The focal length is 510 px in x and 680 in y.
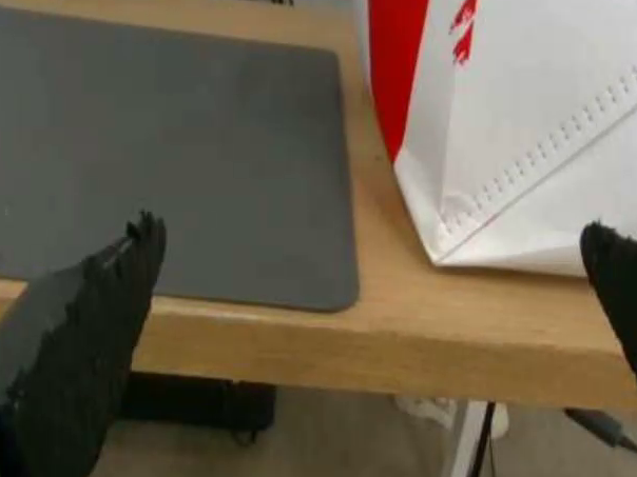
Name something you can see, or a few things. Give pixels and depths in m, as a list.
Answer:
- white-and-red takeout bag (631, 59): 0.189 m

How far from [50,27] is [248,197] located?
32.1cm

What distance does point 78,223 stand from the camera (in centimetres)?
23.6

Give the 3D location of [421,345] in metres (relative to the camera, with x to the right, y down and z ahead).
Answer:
(0.038, 0.030, 0.188)

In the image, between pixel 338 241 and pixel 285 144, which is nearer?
pixel 338 241

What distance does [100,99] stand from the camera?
0.351m

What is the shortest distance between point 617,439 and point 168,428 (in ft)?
3.719

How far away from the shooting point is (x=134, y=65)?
0.415 m

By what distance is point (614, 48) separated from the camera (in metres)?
0.189

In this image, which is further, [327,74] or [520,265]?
[327,74]

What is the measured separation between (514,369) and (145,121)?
0.827ft

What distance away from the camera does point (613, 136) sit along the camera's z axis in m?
0.196

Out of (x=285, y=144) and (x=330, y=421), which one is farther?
(x=330, y=421)

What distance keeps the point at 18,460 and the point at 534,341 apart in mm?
168

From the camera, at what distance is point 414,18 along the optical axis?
8.54 inches

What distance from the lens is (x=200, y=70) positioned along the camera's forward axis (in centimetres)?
42.9

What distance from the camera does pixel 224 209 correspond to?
0.833 feet

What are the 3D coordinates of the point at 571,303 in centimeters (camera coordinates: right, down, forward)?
(10.5, 2.0, 20.7)
